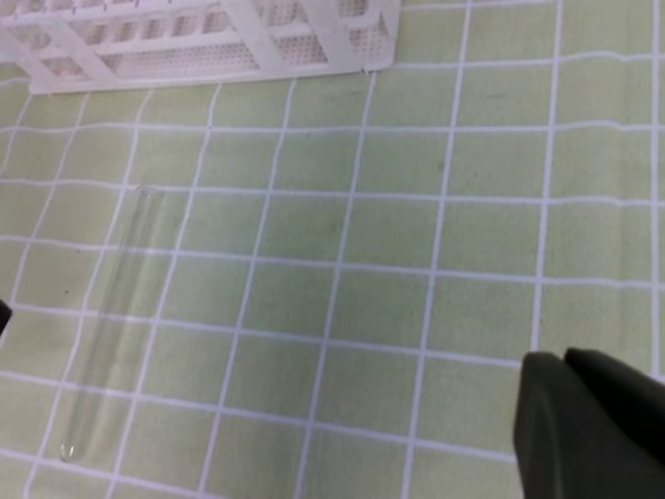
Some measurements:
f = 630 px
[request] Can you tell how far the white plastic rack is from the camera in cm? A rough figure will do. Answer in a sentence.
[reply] From the viewpoint of this photo, the white plastic rack is 37cm away.
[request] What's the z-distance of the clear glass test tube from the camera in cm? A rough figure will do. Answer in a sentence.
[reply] From the lens, the clear glass test tube is about 35cm away.
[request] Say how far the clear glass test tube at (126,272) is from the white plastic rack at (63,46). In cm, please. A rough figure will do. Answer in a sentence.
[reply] In the real scene, the clear glass test tube at (126,272) and the white plastic rack at (63,46) are separated by 14cm, point to point.
